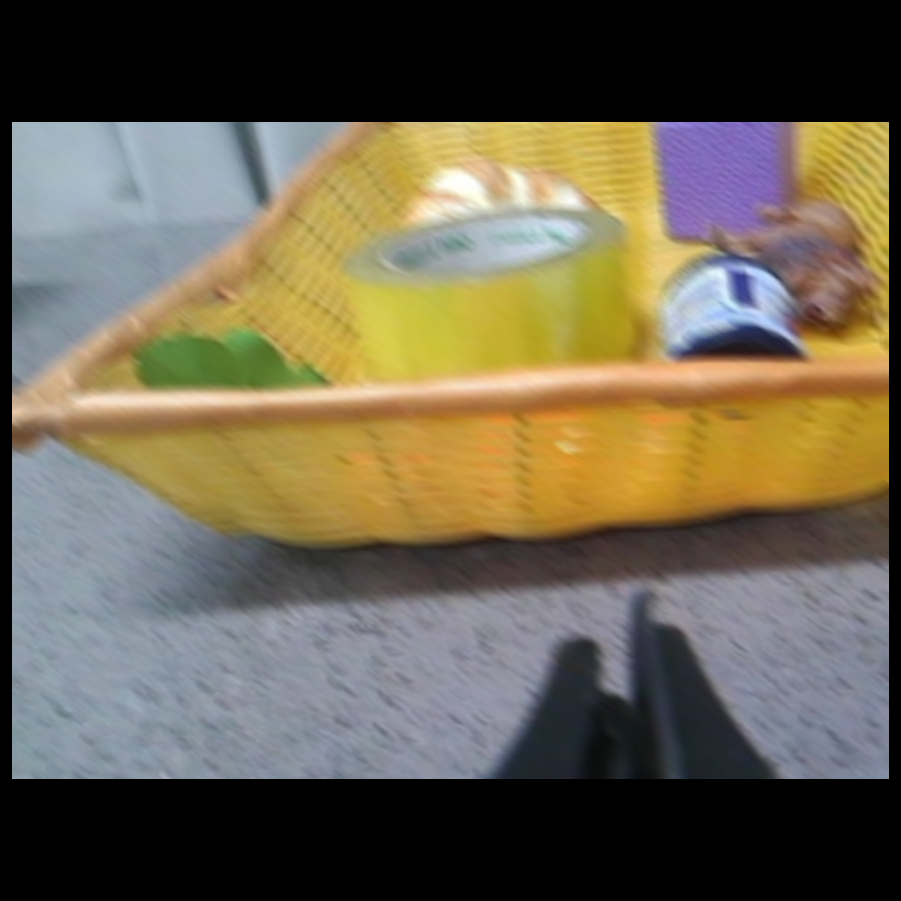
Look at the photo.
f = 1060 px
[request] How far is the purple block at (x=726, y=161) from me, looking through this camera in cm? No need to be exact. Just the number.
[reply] 51
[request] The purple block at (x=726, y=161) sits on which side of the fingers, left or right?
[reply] right
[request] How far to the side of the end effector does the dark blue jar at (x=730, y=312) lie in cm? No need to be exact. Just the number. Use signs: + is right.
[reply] 3
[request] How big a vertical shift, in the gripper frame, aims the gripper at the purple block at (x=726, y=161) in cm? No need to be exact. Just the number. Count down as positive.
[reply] -1
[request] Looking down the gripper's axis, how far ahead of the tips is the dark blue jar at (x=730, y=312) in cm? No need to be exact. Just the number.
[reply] 22
